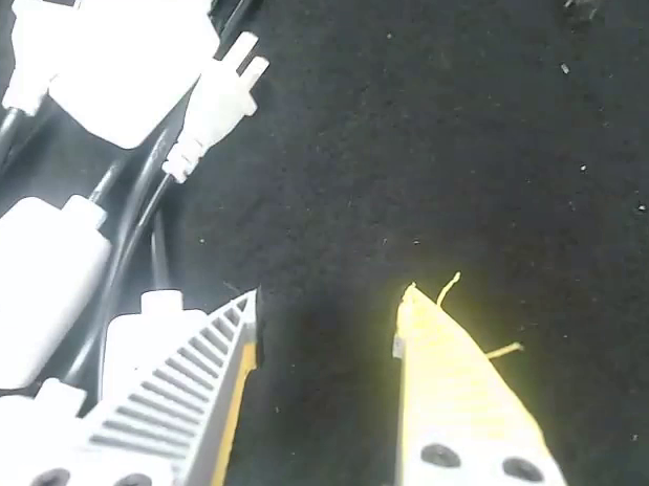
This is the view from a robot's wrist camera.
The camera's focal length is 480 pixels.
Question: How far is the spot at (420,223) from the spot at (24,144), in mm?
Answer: Approx. 134 millimetres

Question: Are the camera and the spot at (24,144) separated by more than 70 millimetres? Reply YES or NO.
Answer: YES

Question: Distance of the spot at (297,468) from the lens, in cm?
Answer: Approx. 14.5 centimetres

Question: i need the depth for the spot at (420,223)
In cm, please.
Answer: Approx. 16.9 centimetres

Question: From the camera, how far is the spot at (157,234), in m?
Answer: Approx. 0.149 metres

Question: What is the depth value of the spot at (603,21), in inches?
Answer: Approx. 8.0 inches

